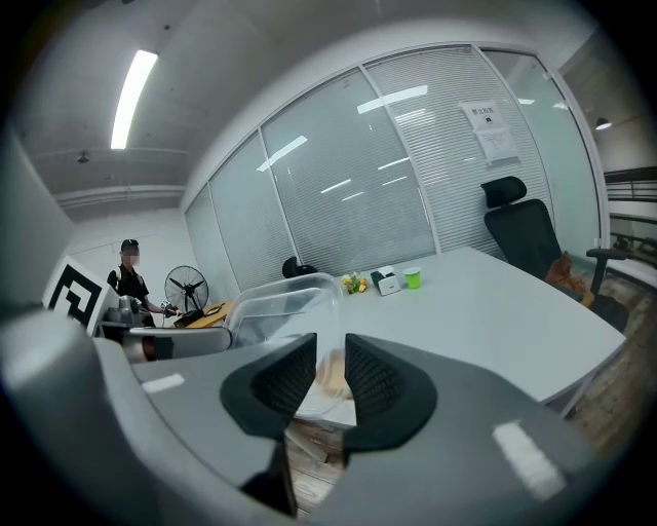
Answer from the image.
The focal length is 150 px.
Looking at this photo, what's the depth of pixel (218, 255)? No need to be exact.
The depth is 185 cm.

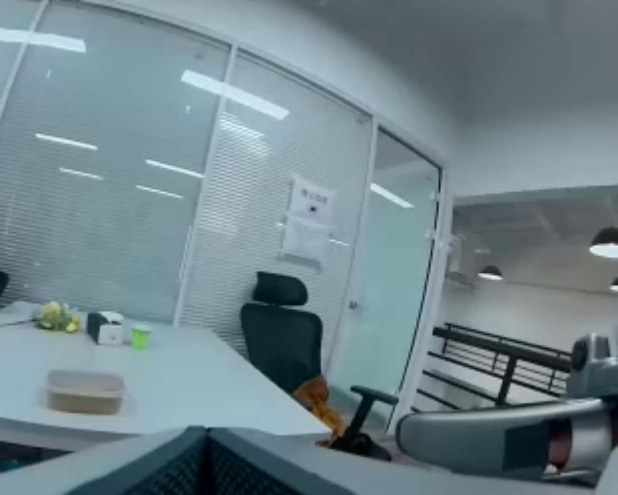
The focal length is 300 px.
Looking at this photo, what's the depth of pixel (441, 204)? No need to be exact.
The depth is 285 cm.

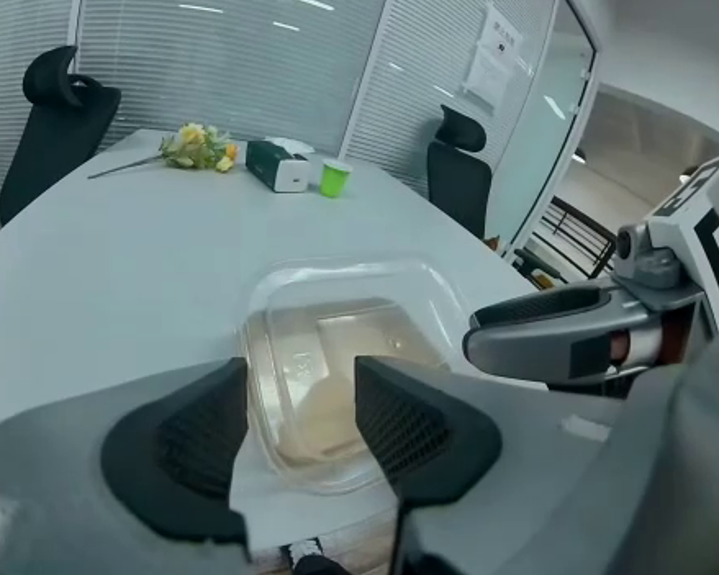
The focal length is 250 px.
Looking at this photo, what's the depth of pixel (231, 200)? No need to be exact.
The depth is 37 cm.

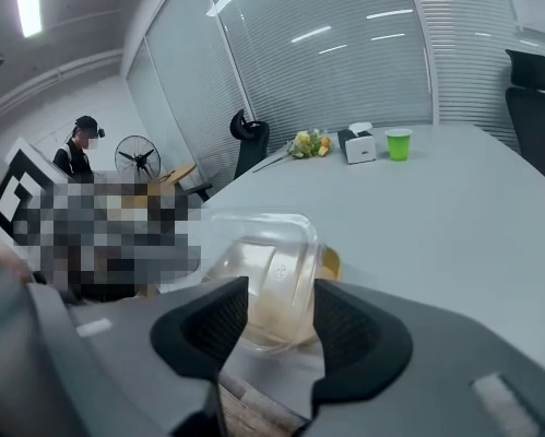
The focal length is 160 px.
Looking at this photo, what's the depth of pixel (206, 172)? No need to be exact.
The depth is 173 cm.

